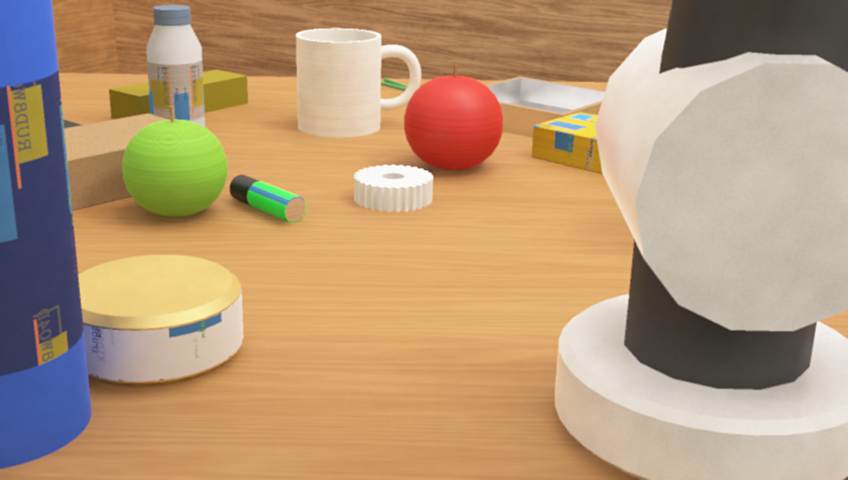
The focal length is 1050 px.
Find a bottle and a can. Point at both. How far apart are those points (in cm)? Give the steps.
Bottle: pixel (175, 66), depth ≈ 86.8 cm
Can: pixel (159, 319), depth ≈ 46.8 cm
Difference in the image plane ≈ 19.9 cm
Depth difference = 86.8 - 46.8 = 40.0 cm
Distance = sqrt(difference in the image plane^2 + depth difference^2) = sqrt(19.9^2 + 40.0^2) = 44.7 cm
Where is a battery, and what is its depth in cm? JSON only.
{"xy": [268, 198], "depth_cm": 69.8}
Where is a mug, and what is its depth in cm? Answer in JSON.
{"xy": [345, 81], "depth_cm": 89.1}
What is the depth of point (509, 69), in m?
3.813
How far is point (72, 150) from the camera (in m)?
0.716
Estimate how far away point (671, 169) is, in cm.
36.8
